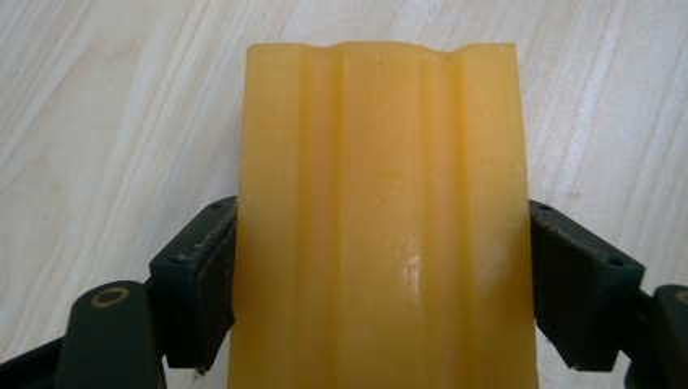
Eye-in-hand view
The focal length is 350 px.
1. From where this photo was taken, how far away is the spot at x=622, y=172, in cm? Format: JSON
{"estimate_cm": 11}
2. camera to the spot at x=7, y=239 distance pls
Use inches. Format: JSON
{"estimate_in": 5}
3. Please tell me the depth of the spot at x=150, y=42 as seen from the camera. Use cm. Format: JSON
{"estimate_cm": 13}
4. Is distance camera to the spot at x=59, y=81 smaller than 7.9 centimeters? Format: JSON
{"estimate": false}
